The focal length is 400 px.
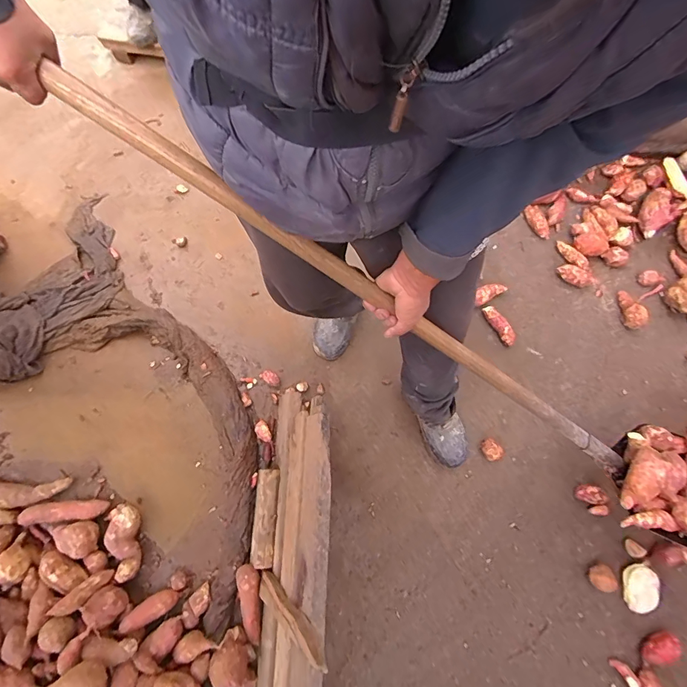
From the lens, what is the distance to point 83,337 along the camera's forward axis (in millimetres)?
1334

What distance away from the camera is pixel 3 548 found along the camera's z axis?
1.137 metres

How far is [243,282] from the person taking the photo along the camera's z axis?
140.5cm

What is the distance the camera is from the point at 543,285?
1399mm

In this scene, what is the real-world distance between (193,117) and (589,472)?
4.255 feet

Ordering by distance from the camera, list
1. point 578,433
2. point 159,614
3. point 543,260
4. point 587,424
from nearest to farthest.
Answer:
1. point 578,433
2. point 159,614
3. point 587,424
4. point 543,260

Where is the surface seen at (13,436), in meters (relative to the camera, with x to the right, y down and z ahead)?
(-1.035, 0.293, 1.270)

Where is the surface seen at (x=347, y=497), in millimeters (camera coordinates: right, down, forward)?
(12, 451, 1185)

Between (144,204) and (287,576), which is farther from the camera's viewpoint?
(144,204)

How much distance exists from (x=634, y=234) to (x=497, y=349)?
2.240 ft

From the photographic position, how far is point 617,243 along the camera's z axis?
55.61 inches

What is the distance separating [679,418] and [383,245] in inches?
48.01

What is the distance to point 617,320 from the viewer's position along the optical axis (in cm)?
133.6

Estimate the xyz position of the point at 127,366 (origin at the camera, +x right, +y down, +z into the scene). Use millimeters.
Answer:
(-708, 74, 1325)

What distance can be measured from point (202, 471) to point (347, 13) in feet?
4.139

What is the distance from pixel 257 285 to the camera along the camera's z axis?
1402 millimetres

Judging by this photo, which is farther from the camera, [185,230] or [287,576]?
[185,230]

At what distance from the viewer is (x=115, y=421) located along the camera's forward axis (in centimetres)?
126.0

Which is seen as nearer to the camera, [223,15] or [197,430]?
[223,15]

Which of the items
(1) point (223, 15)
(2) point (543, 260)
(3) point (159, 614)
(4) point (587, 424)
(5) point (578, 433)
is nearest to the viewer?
(1) point (223, 15)

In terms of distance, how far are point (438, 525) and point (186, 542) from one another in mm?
735

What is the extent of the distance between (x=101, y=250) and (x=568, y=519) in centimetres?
175.6

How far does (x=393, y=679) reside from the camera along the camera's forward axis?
1074 millimetres
